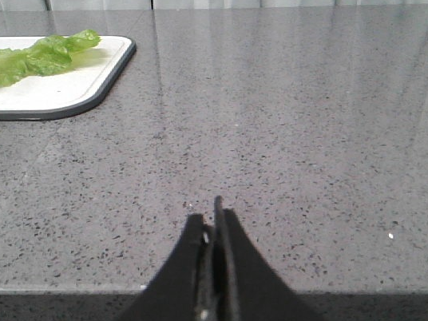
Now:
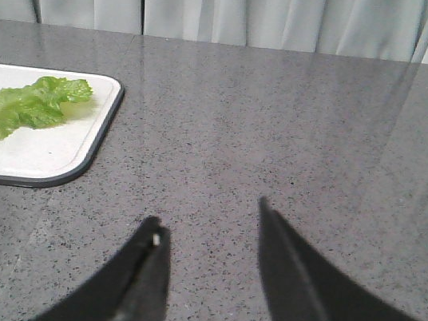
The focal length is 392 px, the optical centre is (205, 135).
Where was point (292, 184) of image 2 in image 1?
[328, 98]
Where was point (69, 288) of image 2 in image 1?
[81, 195]
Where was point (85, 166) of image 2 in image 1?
[98, 98]
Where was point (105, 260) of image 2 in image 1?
[122, 170]
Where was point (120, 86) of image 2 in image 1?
[132, 41]
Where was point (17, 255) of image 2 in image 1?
[23, 172]
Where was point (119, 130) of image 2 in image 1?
[132, 74]
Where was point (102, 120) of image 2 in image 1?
[113, 65]
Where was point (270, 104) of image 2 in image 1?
[293, 44]
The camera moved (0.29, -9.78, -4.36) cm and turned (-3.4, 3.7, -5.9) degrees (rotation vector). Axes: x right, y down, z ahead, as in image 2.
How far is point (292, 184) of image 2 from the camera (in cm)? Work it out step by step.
Same point in image 1: (328, 98)
Lens distortion: small
Corrected for the turn = (328, 98) rotated by (3.4, -3.7, 5.9) degrees = (306, 87)
Disparity in y = 87 − 184 = -97 px
Pixels from centre = 87 − 135 = -48 px
Depth = (focal length × move down − pixels from centre × move ahead) / disparity = (392 × (-9.78) − (-48) × (-4.36)) / (-97) = (-3833.76 − 209.28) / (-97) = -4043.04 / (-97) = 41.7 cm
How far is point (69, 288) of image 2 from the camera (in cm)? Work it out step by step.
Same point in image 1: (81, 195)
Lens distortion: small
Corrected for the turn = (81, 195) rotated by (3.4, -3.7, 5.9) degrees = (49, 158)
Disparity in y = 158 − 288 = -130 px
Pixels from centre = 158 − 135 = 23 px
Depth = (focal length × move down − pixels from centre × move ahead) / disparity = (392 × (-9.78) − 23 × (-4.36)) / (-130) = (-3833.76 − (-100.28)) / (-130) = -3733.48 / (-130) = 28.7 cm
